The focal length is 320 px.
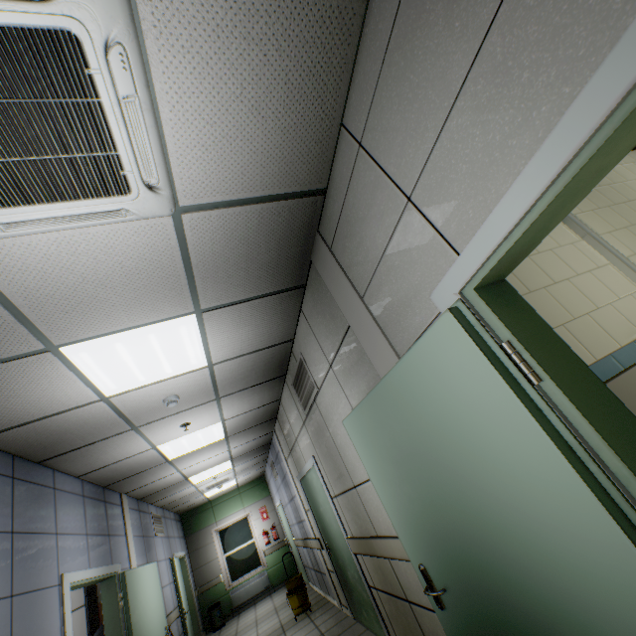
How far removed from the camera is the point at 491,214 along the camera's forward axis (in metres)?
1.14

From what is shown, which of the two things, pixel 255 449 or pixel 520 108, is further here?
pixel 255 449

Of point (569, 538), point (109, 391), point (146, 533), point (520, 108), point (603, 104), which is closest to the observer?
point (603, 104)

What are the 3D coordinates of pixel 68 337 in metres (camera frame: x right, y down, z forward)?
(-1.75, 0.14, 2.23)

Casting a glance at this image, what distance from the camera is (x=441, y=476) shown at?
1604 millimetres

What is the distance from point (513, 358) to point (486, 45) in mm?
1073

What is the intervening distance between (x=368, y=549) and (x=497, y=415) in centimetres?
289

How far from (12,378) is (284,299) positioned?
213 centimetres

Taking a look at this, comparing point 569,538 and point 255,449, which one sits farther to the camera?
point 255,449

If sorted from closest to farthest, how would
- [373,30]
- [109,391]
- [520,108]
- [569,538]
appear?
1. [520,108]
2. [569,538]
3. [373,30]
4. [109,391]

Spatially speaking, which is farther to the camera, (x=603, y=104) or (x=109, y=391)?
(x=109, y=391)

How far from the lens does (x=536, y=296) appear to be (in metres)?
1.95

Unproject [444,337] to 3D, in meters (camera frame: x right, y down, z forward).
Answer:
(0.56, 0.09, 1.40)

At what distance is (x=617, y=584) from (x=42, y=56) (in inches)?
101

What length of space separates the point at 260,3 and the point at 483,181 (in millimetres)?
1125

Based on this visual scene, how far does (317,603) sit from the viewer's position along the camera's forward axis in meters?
6.58

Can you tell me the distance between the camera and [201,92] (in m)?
1.42

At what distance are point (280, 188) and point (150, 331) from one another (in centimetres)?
155

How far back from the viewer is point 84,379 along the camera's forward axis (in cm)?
271

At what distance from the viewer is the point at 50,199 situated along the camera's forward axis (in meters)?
1.44

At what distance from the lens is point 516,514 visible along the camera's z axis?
127cm

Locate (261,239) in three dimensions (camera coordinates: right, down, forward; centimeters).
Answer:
(-40, -56, 229)

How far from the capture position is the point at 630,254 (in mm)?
2410
